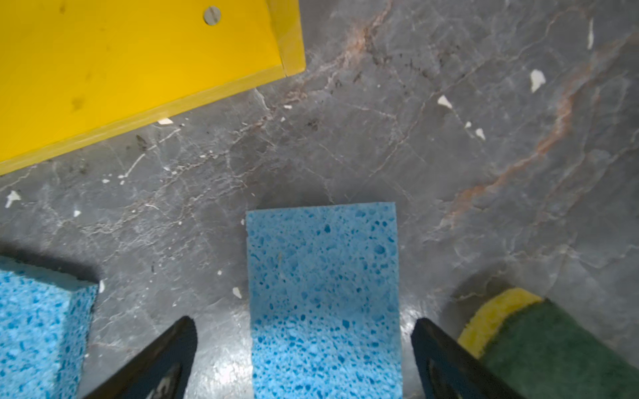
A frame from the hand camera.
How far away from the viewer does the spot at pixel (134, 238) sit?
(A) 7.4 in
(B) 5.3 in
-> B
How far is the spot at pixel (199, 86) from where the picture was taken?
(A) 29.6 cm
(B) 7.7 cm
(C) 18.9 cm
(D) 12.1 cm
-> D
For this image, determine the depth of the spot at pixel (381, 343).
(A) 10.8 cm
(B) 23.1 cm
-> A
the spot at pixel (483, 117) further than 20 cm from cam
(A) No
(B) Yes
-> A
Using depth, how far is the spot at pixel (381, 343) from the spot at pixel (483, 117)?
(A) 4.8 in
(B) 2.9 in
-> A
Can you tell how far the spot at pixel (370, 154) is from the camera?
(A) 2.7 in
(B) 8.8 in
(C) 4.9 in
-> C
